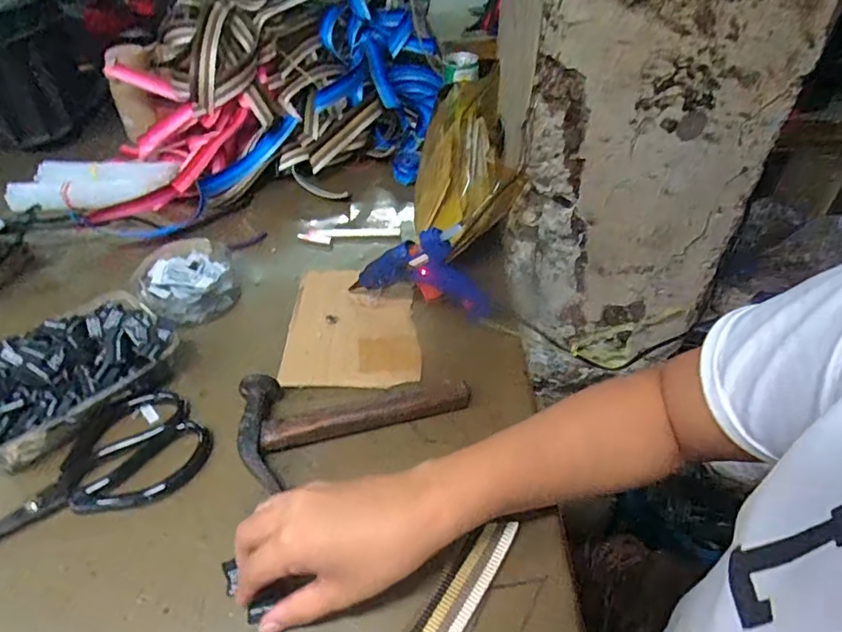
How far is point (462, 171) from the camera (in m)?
0.576
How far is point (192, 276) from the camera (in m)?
0.533
